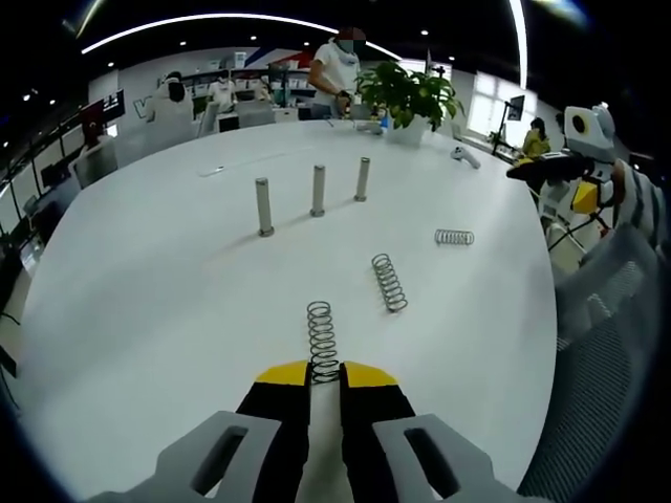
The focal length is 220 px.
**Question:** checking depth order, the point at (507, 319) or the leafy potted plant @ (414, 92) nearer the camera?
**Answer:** That would be the point at (507, 319).

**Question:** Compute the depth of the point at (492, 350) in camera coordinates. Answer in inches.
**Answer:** Close to 5.1 in.

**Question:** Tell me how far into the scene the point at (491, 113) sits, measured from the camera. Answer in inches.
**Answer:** About 132.2 in.

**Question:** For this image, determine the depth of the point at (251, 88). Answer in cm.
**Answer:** The point at (251, 88) sits about 395.7 cm away.

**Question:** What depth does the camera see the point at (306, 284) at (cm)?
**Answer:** 17.3 cm, roughly.

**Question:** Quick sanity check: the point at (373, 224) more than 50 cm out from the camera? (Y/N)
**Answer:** N

